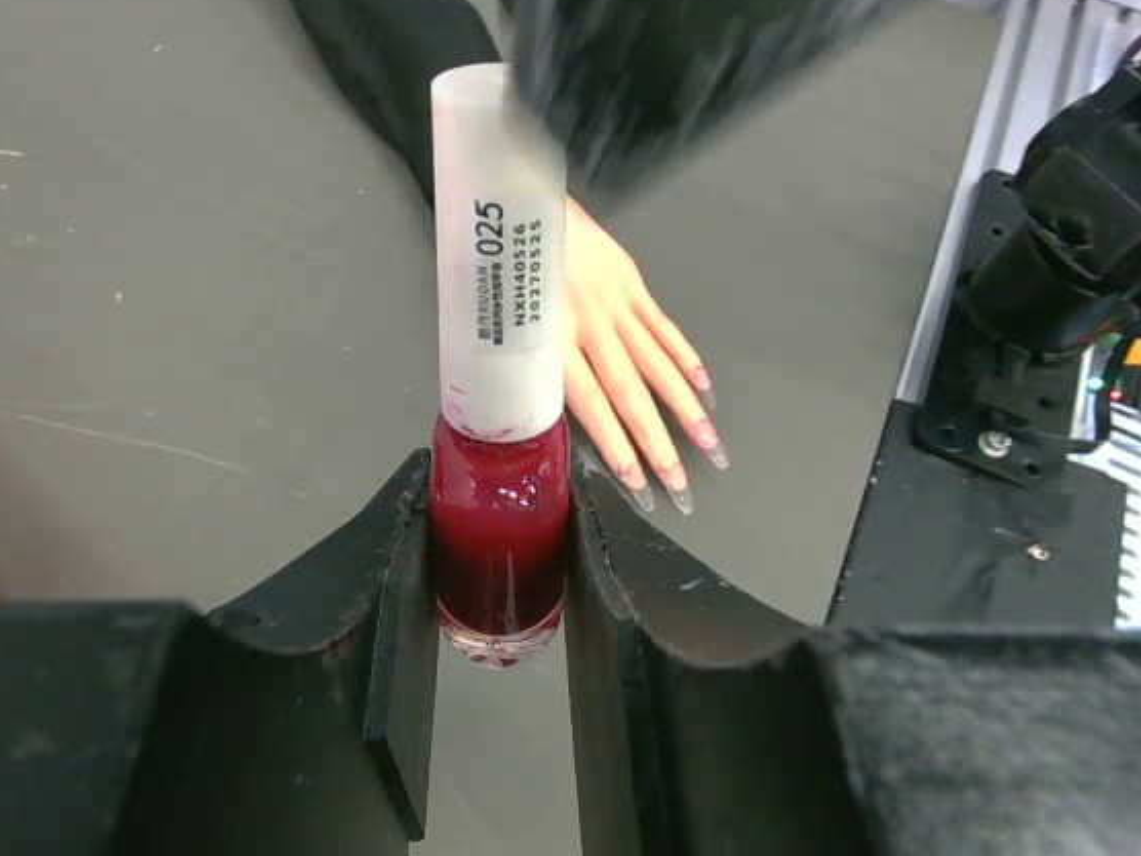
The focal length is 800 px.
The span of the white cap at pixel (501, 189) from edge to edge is 1.4 cm.
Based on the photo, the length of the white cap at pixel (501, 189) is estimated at 4.5 cm.
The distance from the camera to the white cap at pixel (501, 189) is 8.2 cm.
